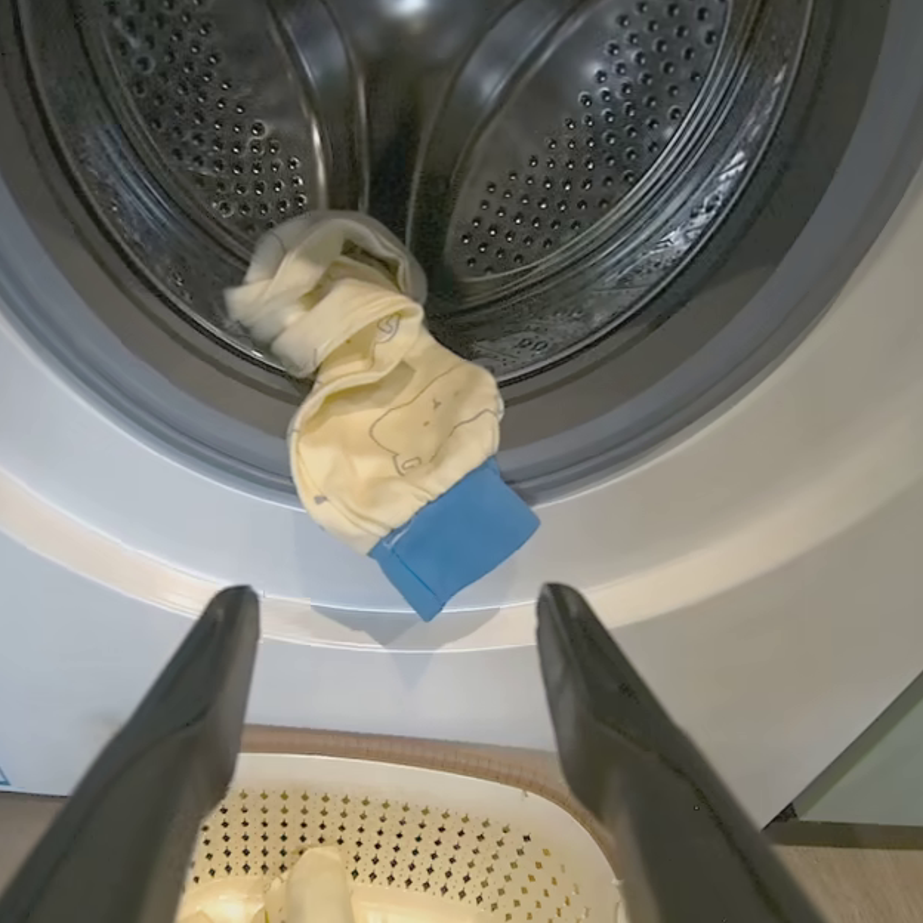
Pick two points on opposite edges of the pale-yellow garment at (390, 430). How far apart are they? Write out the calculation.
True size ≈ 19.1 cm
Opposite edges: (260, 241), (489, 572)
Apparent size = √((489 - 260)² + (572 - 241)²) = 402 px
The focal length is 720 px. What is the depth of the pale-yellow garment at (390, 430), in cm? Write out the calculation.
Distance from the camera = focal length · true size / apparent size = 720 · 19.1 / 402 = 34.2 cm
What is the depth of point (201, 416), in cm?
31.2
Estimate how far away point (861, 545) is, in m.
0.314
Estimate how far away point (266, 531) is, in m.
0.352
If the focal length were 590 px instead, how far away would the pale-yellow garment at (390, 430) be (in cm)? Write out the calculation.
Distance from the camera = focal length · true size / apparent size = 590 · 19.1 / 402 = 28.0 cm
